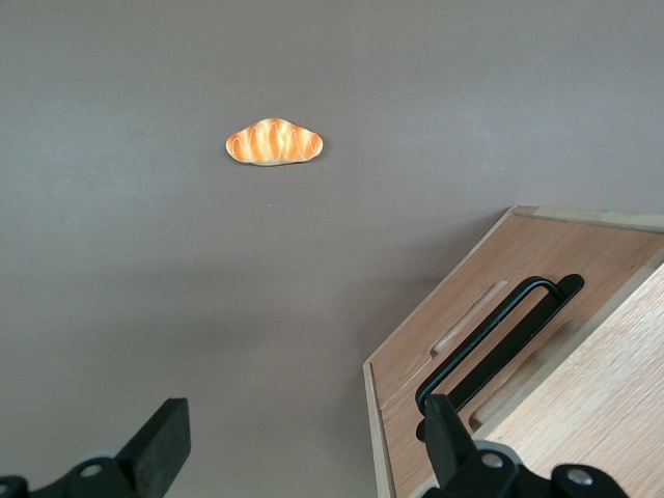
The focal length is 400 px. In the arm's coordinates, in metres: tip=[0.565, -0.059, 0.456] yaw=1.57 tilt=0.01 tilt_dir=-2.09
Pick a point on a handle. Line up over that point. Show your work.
Handle: pixel (561, 293)
Spot straight below the gripper: (328, 243)
Gap right in the picture ~ 0.204 m
Gap up in the picture ~ -0.011 m
Picture right, in the arm's axes = (cos(yaw), sin(yaw)) = (cos(1.57), sin(1.57)) = (0.001, 1.000)
Picture up, in the arm's axes = (-sin(yaw), cos(yaw)) = (-1.000, 0.001)
Move = gap right * picture right + gap up * picture up = 0.204 * (0.001, 1.000) + (-0.011) * (-1.000, 0.001) = (0.011, 0.204) m
Goal = tip + move = (0.565, -0.059) + (0.011, 0.204) = (0.576, 0.145) m
Distance to move = sqrt(0.011**2 + 0.204**2) = 0.204 m
Already lined up (within 0.02 m)? 0.204 >= 0.02, so no
